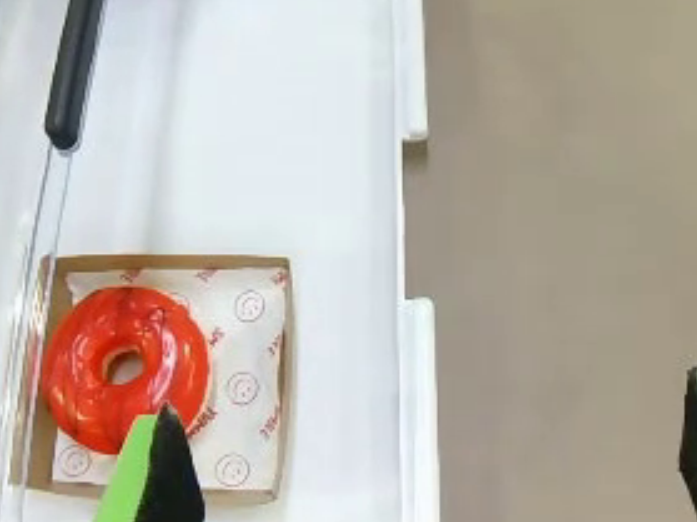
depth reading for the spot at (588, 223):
50.9 centimeters
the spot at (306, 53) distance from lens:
56.3 centimeters
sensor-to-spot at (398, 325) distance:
47.0 centimeters
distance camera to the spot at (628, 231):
50.4 centimeters
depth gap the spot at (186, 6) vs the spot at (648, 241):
8.5 centimeters
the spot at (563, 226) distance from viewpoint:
51.0 centimeters
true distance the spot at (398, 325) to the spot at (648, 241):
15.5 centimeters
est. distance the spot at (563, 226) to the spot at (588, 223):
1.5 centimeters
